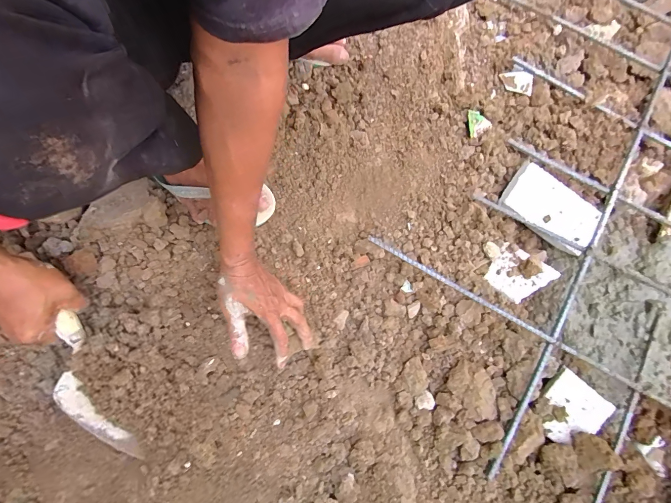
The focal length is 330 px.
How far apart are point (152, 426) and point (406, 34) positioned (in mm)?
776

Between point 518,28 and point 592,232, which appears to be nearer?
point 592,232

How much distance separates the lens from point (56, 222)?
0.455 metres

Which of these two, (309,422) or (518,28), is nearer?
(309,422)

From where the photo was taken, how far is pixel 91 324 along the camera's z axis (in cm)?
44.5

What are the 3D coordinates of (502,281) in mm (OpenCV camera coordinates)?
(327, 59, 651)

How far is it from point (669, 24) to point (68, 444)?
1340mm

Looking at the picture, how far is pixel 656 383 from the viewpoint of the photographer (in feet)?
2.061

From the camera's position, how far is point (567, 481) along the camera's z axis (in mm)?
579

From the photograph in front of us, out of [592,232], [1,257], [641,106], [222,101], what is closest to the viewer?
[222,101]

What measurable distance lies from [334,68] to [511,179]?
1.422ft

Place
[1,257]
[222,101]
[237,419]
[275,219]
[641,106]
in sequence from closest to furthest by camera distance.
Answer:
[222,101] → [1,257] → [237,419] → [275,219] → [641,106]

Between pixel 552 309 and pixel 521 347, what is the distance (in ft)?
0.390

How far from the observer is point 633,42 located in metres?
0.779

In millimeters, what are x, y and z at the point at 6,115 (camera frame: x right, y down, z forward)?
(-123, -51, 125)

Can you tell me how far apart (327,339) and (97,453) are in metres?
0.347

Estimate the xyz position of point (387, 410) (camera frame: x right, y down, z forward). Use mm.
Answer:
(90, 274, 576)

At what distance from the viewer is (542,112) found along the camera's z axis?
73.4 centimetres

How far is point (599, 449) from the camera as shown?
567 mm

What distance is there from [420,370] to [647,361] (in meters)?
0.438

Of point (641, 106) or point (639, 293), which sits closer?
point (639, 293)

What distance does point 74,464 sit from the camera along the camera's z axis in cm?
43.0

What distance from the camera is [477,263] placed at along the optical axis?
2.163ft
